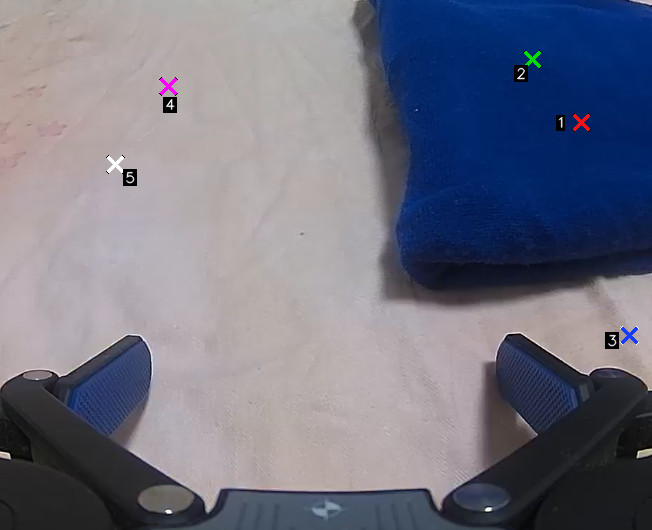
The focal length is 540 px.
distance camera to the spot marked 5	23.8cm
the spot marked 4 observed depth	29.0cm
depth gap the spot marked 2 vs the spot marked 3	5.6cm
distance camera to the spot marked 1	18.7cm
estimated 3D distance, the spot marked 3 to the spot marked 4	26.5cm
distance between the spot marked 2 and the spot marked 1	4.1cm
